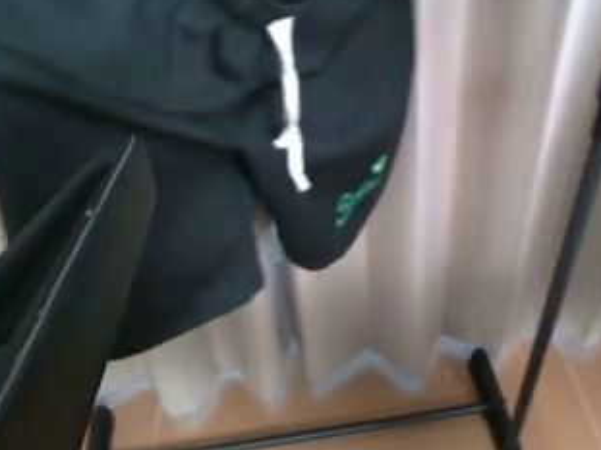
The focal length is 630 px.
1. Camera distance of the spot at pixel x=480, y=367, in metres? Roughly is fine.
around 1.30 m
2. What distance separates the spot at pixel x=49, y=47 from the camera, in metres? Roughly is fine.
around 0.39 m
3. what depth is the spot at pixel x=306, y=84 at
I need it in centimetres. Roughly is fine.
around 61 cm
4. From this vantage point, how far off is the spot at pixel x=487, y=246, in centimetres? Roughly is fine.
around 110 cm
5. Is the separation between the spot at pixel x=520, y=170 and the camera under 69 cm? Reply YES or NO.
NO
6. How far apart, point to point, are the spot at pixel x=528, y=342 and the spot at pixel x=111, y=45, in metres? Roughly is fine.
around 1.19 m
